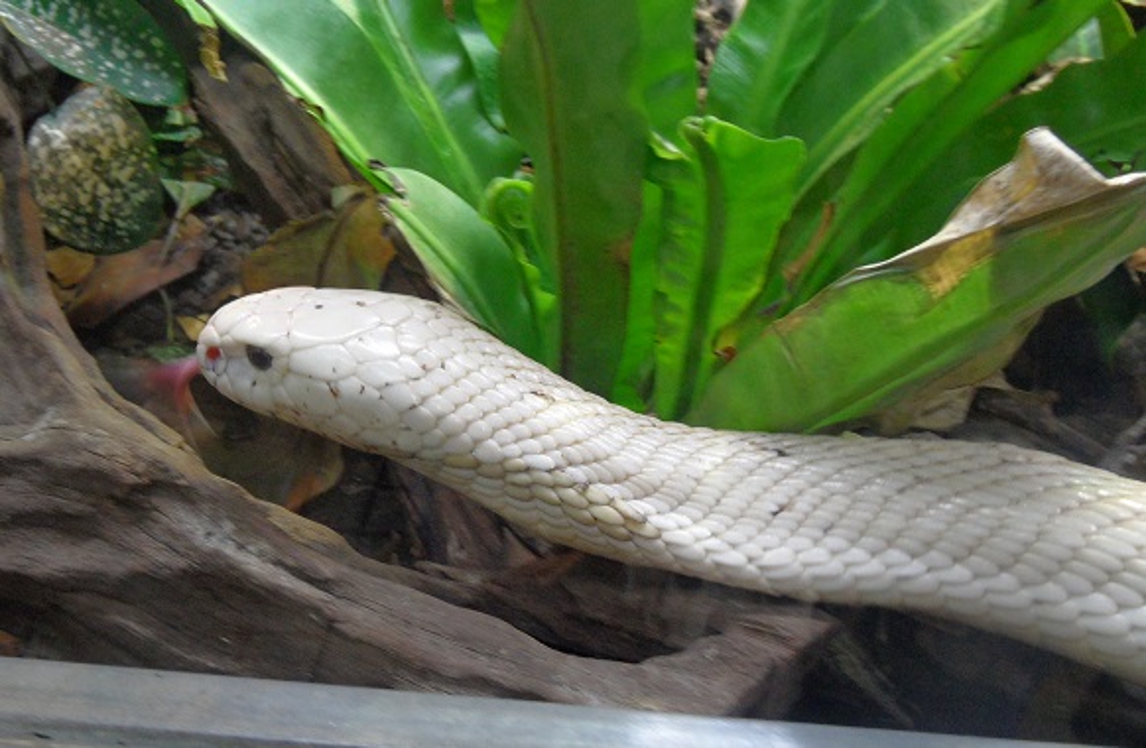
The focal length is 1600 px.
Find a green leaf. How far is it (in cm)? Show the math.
Position in the image: (711, 245)
Edge pixels: (668, 418), (743, 130)
Apparent size = √((743 − 668)² + (418 − 130)²) = 298 px
Physical size ≈ 8.0 cm
Distance from the camera = focal length × physical size / apparent size = 1600 × 8.0 / 298 = 43.0 cm
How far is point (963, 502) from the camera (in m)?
0.408
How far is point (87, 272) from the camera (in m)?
0.550
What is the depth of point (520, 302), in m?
0.477
